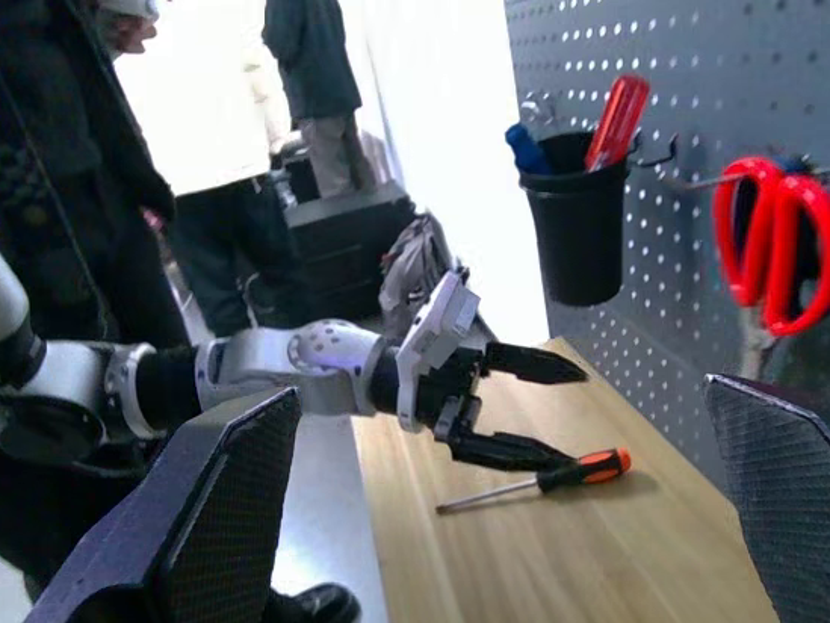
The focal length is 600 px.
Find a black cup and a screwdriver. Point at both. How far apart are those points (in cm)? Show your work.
Black cup: at (573, 280), depth ~ 46.0 cm
Screwdriver: at (600, 468), depth ~ 53.4 cm
Gap in the image plane ~ 16.3 cm
Depth gap = 53.4 - 46.0 = 7.4 cm
Distance = sqrt(gap in the image plane**2 + depth gap**2) = sqrt(16.3**2 + 7.4**2) = 17.9 cm
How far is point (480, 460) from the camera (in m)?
0.40
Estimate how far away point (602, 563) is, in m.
0.46
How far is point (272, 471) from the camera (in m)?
0.09
